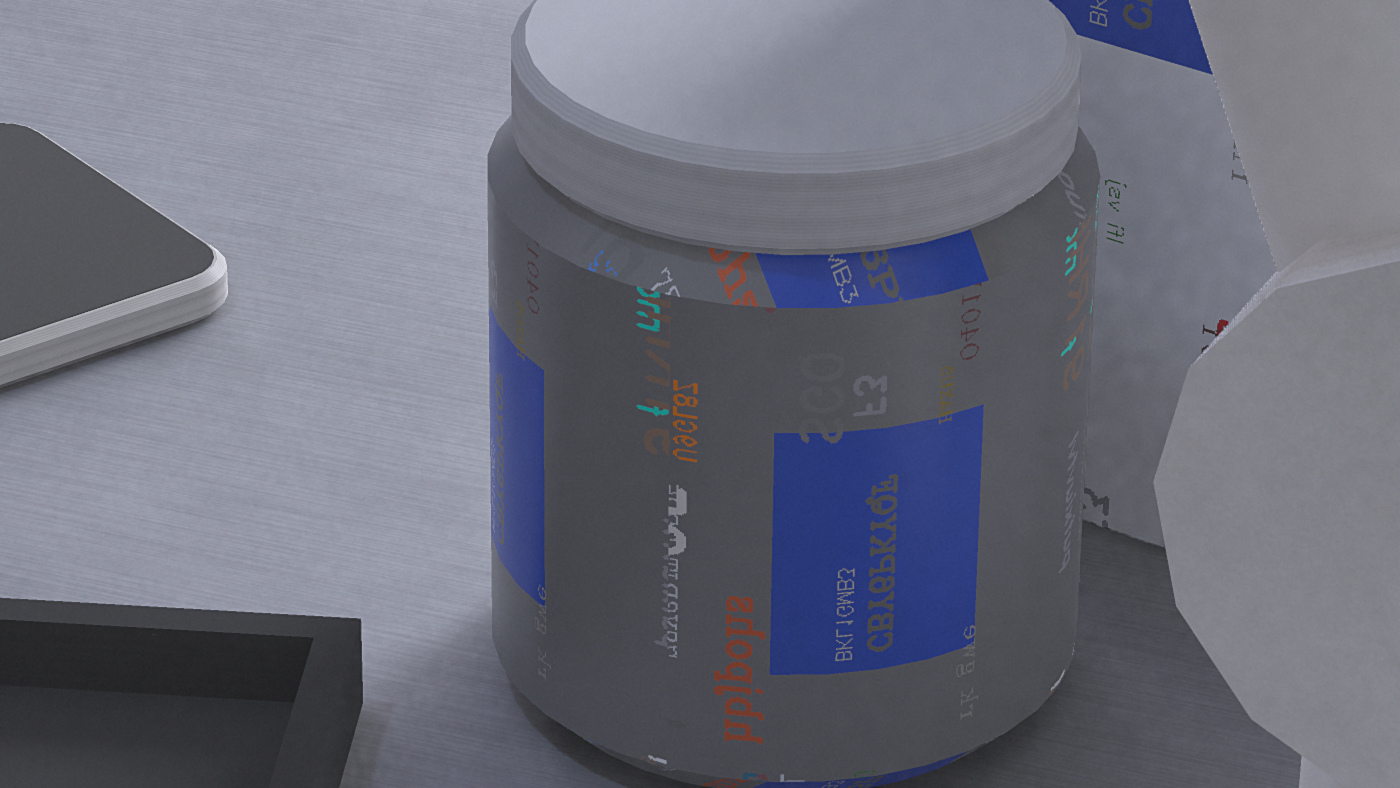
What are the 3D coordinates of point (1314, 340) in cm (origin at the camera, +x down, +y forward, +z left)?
(-0.6, 56.3, -6.6)

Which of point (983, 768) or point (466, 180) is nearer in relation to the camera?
point (983, 768)

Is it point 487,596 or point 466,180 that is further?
point 466,180

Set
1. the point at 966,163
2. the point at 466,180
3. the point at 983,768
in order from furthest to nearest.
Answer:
the point at 466,180, the point at 983,768, the point at 966,163

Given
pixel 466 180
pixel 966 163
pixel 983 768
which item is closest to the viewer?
pixel 966 163

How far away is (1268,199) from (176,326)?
310mm

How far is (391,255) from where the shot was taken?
876mm

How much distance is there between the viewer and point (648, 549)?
28.11 inches

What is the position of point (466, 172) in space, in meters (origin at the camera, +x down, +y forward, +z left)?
(-0.038, 0.903, 0.040)

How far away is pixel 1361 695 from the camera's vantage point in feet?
1.901

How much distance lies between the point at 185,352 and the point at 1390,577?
0.318 metres

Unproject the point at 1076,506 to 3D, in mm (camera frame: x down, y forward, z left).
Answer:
(16, 740, -53)

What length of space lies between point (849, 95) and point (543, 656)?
94 mm

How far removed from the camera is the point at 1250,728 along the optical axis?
751mm

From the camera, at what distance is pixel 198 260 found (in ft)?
2.808

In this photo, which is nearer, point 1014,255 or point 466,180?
point 1014,255

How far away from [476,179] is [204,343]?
73 millimetres

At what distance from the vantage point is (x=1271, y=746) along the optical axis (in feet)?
2.449

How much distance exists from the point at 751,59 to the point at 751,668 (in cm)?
8.3

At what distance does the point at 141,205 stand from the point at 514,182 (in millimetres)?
171

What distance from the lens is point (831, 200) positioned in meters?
0.687

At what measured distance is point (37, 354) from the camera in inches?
32.87

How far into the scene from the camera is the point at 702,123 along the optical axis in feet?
2.274
